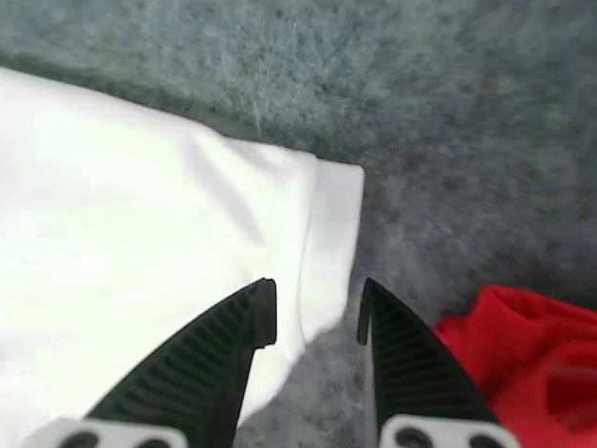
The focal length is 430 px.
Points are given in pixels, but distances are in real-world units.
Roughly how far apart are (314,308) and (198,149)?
74 millimetres

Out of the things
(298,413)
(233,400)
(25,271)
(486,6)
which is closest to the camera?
(233,400)

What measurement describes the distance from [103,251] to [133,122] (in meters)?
0.054

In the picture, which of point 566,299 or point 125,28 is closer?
point 125,28

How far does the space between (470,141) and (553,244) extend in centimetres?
5.8

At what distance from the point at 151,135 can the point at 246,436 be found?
0.488 feet

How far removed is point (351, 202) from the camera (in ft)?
0.528

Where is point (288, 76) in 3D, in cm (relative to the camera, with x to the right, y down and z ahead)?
(-0.3, -5.1, 15.2)

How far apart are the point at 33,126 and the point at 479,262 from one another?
0.176 metres

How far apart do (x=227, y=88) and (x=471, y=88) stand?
0.283 ft

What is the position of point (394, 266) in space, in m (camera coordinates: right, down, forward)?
(0.040, 0.017, 0.179)

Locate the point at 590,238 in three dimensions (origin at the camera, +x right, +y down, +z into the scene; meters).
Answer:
(0.118, 0.006, 0.174)

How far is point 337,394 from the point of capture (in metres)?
0.203

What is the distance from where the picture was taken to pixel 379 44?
0.148m

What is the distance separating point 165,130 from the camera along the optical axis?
0.152 meters

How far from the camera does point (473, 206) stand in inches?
6.68

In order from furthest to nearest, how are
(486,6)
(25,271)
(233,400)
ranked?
(25,271)
(486,6)
(233,400)

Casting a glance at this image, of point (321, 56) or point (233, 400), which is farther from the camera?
point (321, 56)

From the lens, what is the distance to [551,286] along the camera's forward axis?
0.597 ft

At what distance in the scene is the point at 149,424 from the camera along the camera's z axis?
0.254ft

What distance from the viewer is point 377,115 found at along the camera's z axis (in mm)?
157

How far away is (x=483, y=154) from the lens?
0.531 feet

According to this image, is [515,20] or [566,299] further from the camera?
[566,299]
